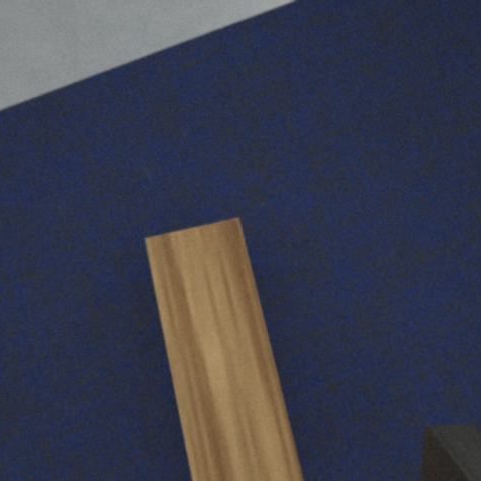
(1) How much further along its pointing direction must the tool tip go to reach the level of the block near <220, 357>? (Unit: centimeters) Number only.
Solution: 6.9
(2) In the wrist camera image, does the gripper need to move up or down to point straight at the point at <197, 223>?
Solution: up
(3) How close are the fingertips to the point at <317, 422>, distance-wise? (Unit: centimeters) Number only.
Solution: 11.6
